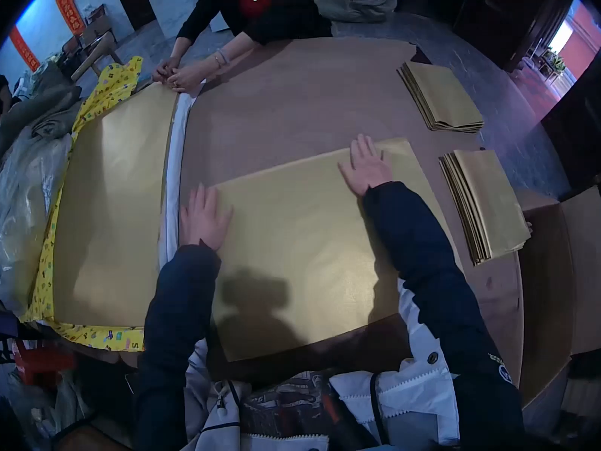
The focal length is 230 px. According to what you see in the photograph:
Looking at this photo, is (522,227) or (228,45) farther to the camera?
(228,45)

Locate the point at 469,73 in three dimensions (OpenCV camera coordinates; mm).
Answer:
(1595, -1456, 1384)

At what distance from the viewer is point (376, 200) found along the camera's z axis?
395mm

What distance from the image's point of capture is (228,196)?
1.444ft

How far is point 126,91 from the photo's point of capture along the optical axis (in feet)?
1.818

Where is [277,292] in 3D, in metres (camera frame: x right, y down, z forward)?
(-0.041, 0.119, 0.396)

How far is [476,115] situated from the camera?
43.8cm

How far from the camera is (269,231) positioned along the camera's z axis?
1.397 ft

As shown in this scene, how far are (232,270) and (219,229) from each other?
0.079 meters

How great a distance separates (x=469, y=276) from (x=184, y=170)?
0.680 metres

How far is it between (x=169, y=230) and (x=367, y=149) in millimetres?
433

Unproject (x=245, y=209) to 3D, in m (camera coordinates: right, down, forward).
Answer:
(-0.105, -0.032, 0.437)

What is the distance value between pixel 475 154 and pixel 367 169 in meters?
0.301

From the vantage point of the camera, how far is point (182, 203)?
44.7 cm

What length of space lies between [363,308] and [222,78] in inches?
28.33

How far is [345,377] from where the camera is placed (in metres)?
0.245

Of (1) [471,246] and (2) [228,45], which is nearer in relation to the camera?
(1) [471,246]

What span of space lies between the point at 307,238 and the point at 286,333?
6.95 inches

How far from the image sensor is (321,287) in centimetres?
39.7

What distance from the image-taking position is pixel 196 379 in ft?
0.782
